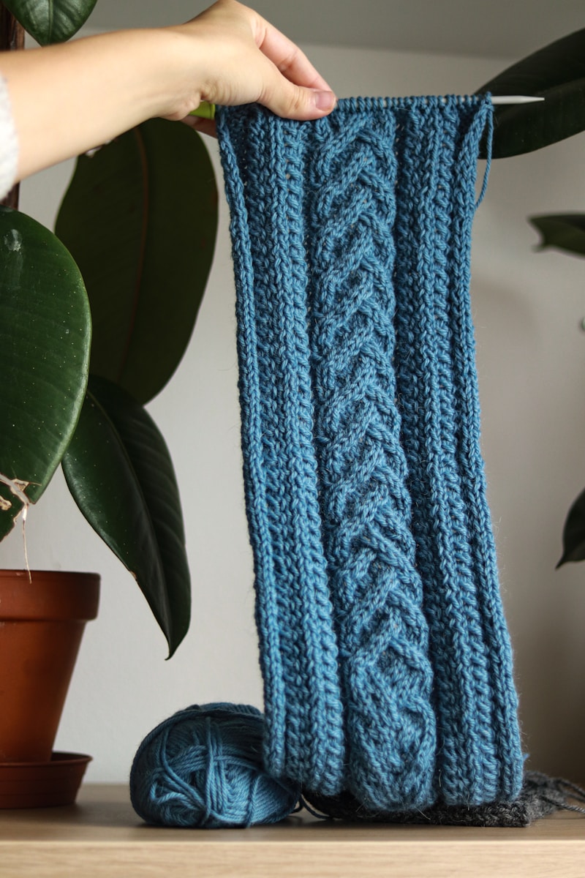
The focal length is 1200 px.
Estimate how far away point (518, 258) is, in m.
1.260
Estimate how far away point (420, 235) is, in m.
0.811
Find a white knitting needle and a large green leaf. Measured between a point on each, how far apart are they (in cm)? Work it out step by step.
White knitting needle: pixel (495, 100), depth ≈ 83.3 cm
Large green leaf: pixel (143, 249), depth ≈ 112.8 cm
Difference across the image ≈ 28.7 cm
Depth difference = 112.8 - 83.3 = 29.5 cm
Straight-line distance = √(difference across the image² + depth difference²) = √(28.7² + 29.5²) = 41.2 cm
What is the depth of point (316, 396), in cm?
79.9
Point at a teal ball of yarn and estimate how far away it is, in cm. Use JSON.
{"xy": [209, 772], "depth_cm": 76.4}
